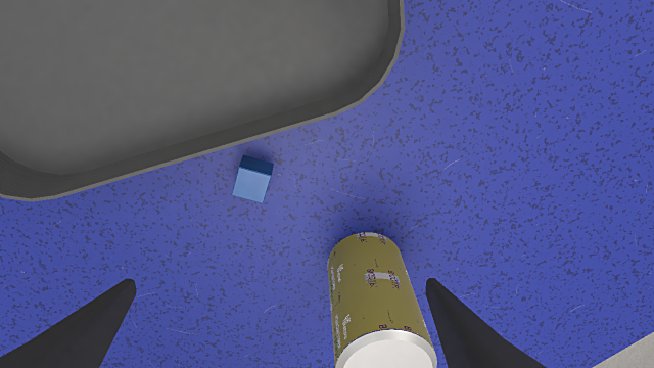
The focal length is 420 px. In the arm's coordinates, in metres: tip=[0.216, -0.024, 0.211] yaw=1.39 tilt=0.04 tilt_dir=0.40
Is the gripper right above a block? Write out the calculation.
Block: pixel (252, 179)
Going straight down, the gripper lands at: (297, 102)
Offset right in the image ≈ -0.033 m
Offset up in the image ≈ -0.052 m
Image right, in the arm's axes = (cos(yaw), sin(yaw)) = (cos(1.39), sin(1.39)) = (0.180, 0.984)
Image up, in the arm's axes = (-sin(yaw), cos(yaw)) = (-0.984, 0.180)
Move = offset right × image right + offset up × image up = -0.033 × (0.180, 0.984) + (-0.052) × (-0.984, 0.180) = (0.045, -0.042) m
Goal = tip + move = (0.216, -0.024) + (0.045, -0.042) = (0.261, -0.066) m
Length of the move = √(0.045² + (-0.042)²) = 0.062 m
Lined up (within 0.02 m)? 0.062 ≥ 0.02, so no
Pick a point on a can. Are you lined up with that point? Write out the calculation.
Can: pixel (375, 306)
Going straight down, the gripper lands at: (297, 102)
Offset right in the image ≈ 0.052 m
Offset up in the image ≈ -0.111 m
Image right, in the arm's axes = (cos(yaw), sin(yaw)) = (cos(1.39), sin(1.39)) = (0.180, 0.984)
Image up, in the arm's axes = (-sin(yaw), cos(yaw)) = (-0.984, 0.180)
Move = offset right × image right + offset up × image up = 0.052 × (0.180, 0.984) + (-0.111) × (-0.984, 0.180) = (0.119, 0.031) m
Goal = tip + move = (0.216, -0.024) + (0.119, 0.031) = (0.335, 0.007) m
Length of the move = √(0.119² + 0.031²) = 0.123 m
Lined up (within 0.02 m)? 0.123 ≥ 0.02, so no
